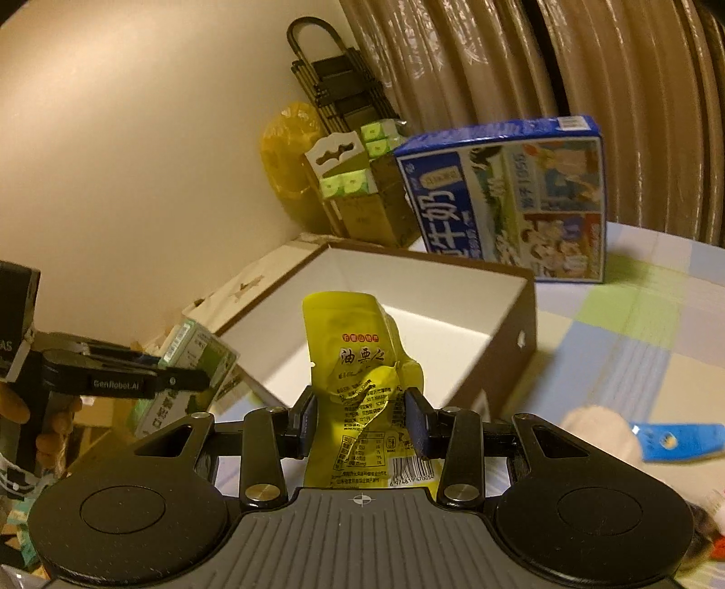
The z-distance from the camera to the plain cream wall seen at (113, 159) is 1167 millimeters.
Seen from the camera, the surface at (367, 146) lies further off than the checked tablecloth seen at (635, 326) by about 1159 millimeters.
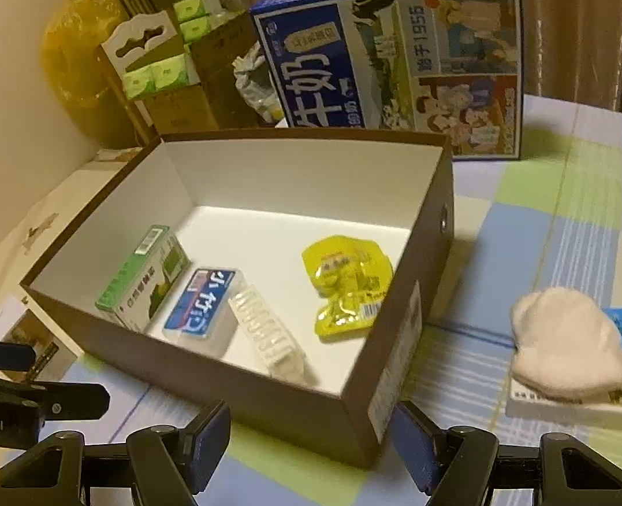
The z-distance from the camera to the soft white cloth seen at (565, 346) is 247 millimeters.
Seen from the camera, the surface at (7, 18) lies further off than the surface at (175, 252) by about 671 millimeters.
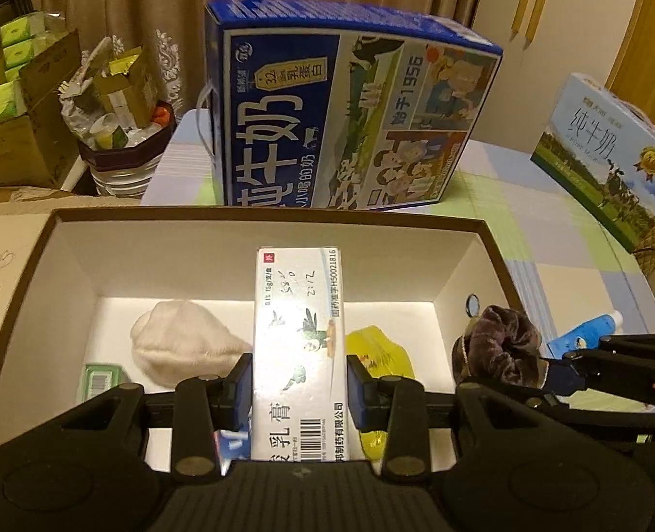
The z-distance from the camera to the yellow packet seen at (376, 360) is 289 millimeters.
Seen from the camera, the open brown-rimmed cardboard box seen at (262, 217) lies further off than the long white ointment carton seen at (298, 350) by about 104 millimeters.
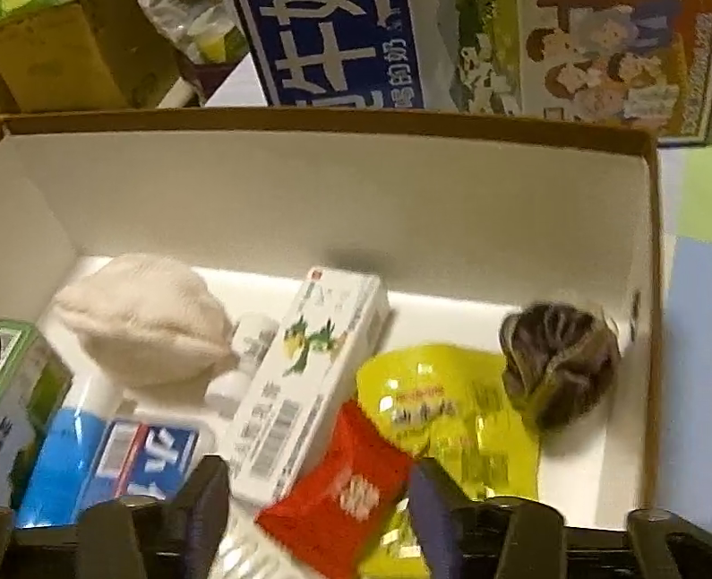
The z-distance from the camera to the surface at (258, 223) is 348 millimeters.
Seen from the camera, the white box seen at (312, 378) lies further off than the red crinkly foil candy packet seen at (340, 492) by about 44 millimeters.
